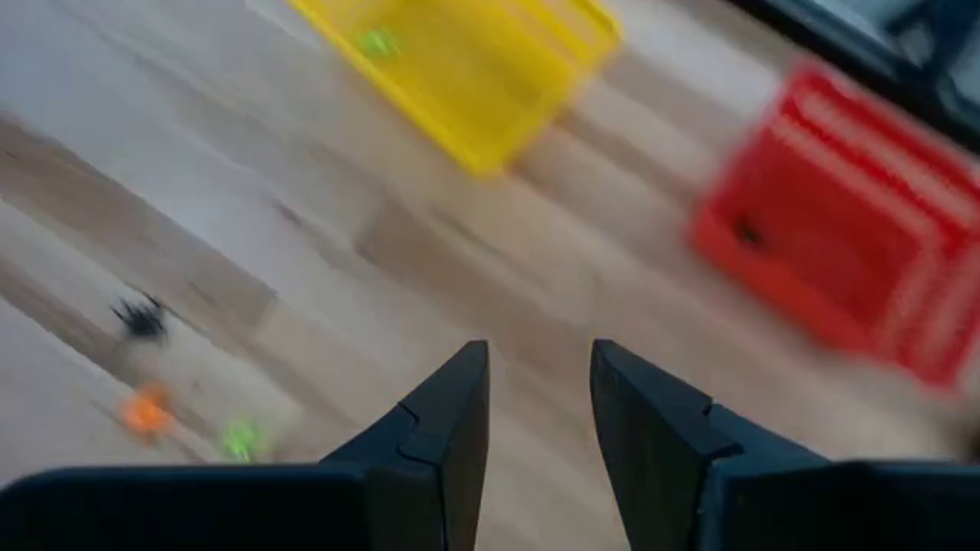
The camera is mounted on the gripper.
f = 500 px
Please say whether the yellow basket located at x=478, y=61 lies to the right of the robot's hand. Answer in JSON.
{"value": false}

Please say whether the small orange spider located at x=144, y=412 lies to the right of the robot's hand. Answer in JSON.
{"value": false}

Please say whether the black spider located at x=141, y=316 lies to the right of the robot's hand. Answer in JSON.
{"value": false}

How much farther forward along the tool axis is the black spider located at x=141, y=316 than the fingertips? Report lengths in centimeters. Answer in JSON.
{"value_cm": 16}

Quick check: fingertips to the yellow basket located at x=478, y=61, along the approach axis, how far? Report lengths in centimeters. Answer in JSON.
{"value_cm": 24}

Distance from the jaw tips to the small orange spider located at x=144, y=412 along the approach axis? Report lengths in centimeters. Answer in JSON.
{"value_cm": 13}

